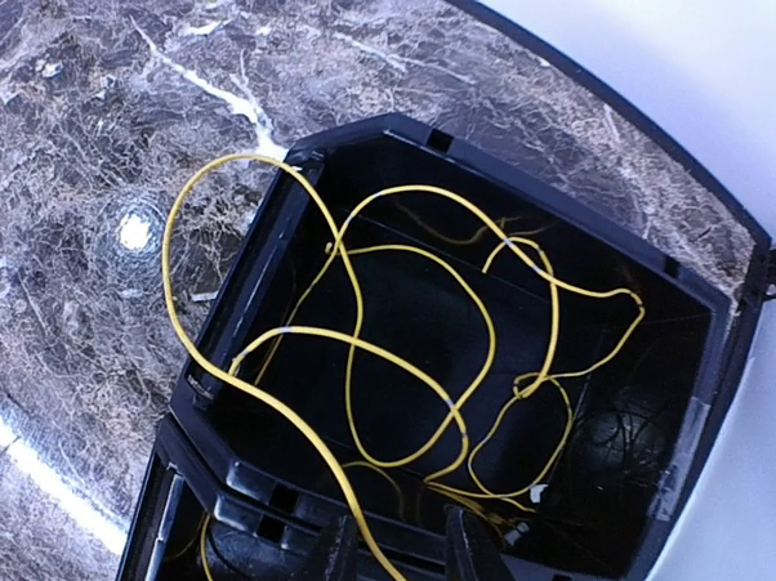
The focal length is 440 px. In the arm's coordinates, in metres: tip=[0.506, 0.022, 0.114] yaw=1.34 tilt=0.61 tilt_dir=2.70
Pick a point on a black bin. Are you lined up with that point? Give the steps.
Black bin: at (602, 515)
Going straight down, the gripper lands at: (391, 509)
Error right in the picture ≈ 0.085 m
Error up in the picture ≈ -0.020 m
Picture right, in the arm's axes = (cos(yaw), sin(yaw)) = (cos(1.34), sin(1.34)) = (0.229, 0.973)
Picture up, in the arm's axes = (-sin(yaw), cos(yaw)) = (-0.973, 0.229)
Move = error right · picture right + error up · picture up = 0.085 · (0.229, 0.973) + (-0.020) · (-0.973, 0.229) = (0.039, 0.078) m
Target = tip + move = (0.506, 0.022) + (0.039, 0.078) = (0.545, 0.100) m
Length of the move = √(0.039² + 0.078²) = 0.087 m
Lined up (within 0.02 m)? 0.087 ≥ 0.02, so no
